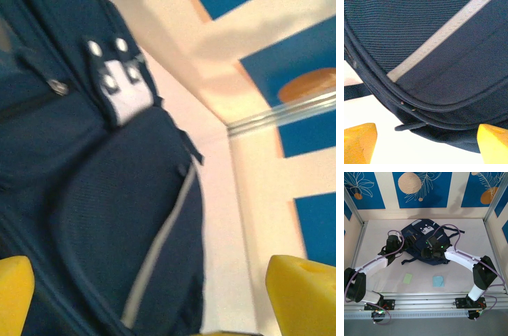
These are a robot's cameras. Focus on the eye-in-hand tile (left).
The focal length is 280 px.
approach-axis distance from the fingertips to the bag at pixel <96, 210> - 10.1 cm
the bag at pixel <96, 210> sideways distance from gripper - Left 3.9 cm
